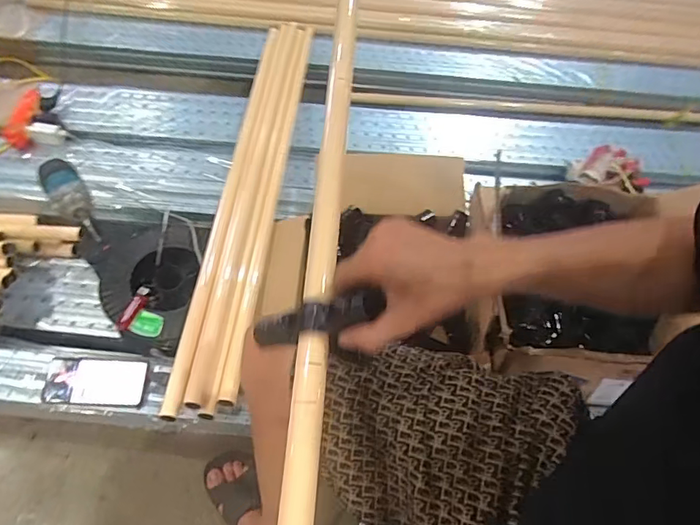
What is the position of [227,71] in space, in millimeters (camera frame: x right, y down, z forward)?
(-350, -544, 1389)

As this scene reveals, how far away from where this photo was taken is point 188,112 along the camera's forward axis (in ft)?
4.059

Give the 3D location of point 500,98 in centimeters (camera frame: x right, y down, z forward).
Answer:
(43.0, -47.3, 144.5)

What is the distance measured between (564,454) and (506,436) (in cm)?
5.1

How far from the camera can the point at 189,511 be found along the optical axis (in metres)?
0.857

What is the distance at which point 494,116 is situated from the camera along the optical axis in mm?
1390

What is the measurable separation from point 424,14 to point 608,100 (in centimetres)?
60.9

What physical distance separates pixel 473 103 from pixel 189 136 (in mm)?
799

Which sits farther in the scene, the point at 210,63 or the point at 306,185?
the point at 210,63

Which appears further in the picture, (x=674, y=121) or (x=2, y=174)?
(x=674, y=121)

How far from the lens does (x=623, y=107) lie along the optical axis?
1.513m

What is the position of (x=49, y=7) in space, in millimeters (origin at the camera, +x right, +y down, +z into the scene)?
(-875, -742, 1393)

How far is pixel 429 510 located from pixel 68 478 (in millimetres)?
708

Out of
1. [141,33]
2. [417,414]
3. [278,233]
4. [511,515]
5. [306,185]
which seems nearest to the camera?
[511,515]

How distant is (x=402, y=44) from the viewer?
1488mm

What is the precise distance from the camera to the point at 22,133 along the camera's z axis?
1.113 m

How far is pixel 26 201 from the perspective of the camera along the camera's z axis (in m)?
0.986

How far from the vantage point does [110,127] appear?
120.5 cm

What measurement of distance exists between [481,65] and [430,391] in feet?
4.036

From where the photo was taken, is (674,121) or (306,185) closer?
(306,185)

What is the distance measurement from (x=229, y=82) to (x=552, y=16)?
1047 mm

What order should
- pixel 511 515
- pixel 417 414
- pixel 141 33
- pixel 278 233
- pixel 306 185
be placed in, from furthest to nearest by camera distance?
pixel 141 33, pixel 306 185, pixel 278 233, pixel 417 414, pixel 511 515

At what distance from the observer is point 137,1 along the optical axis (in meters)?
1.446
